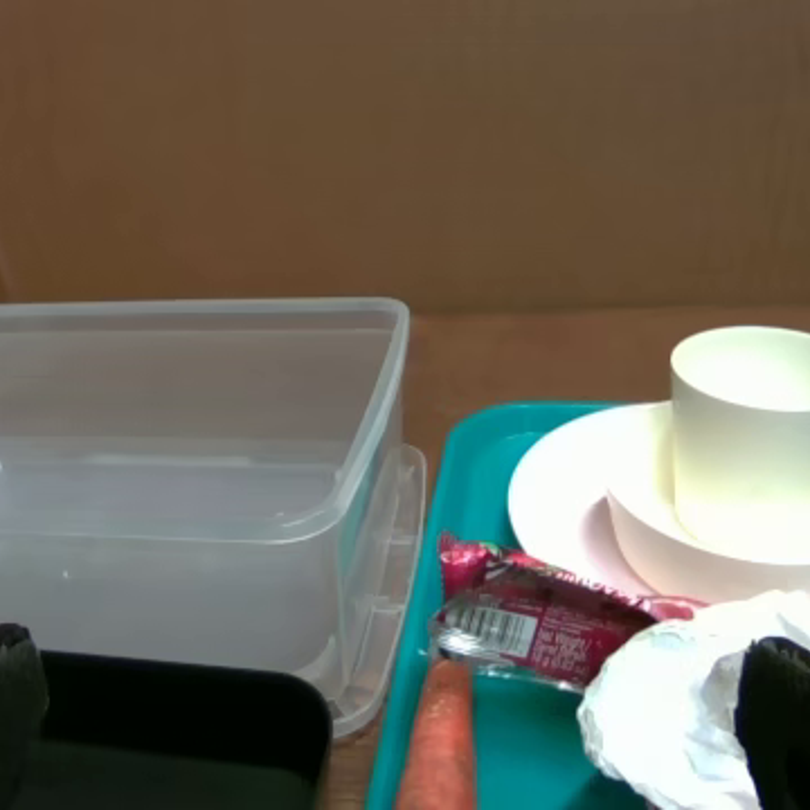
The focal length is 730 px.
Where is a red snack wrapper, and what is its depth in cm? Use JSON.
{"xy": [529, 622], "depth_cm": 25.5}
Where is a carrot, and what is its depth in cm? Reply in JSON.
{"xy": [439, 777], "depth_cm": 22.9}
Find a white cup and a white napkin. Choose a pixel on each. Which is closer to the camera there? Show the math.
White cup: at (768, 383), depth ≈ 31.6 cm
White napkin: at (658, 705), depth ≈ 19.8 cm
Depths: 19.8 < 31.6
Answer: white napkin
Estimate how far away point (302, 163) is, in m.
0.558
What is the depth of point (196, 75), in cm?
53.4
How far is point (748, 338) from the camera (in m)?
0.321
